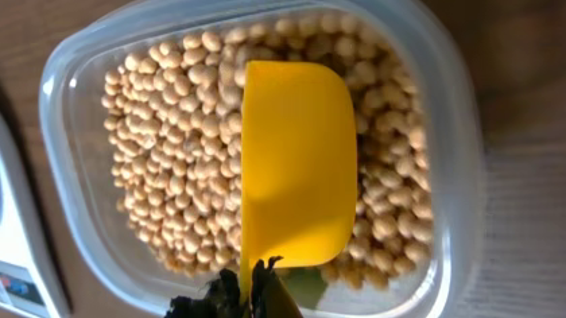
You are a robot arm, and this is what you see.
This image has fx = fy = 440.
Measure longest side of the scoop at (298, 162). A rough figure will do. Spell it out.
six centimetres
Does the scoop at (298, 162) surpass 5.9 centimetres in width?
no
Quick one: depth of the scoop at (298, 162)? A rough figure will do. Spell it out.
eleven centimetres
